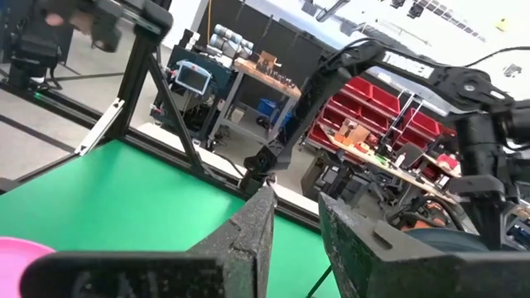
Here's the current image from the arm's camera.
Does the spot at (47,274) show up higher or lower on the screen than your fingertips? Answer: lower
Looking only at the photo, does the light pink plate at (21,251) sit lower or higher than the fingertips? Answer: lower
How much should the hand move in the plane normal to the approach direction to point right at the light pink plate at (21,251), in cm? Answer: left by 29.4 cm; down by 16.2 cm
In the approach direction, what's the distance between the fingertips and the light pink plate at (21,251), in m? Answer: about 0.150 m
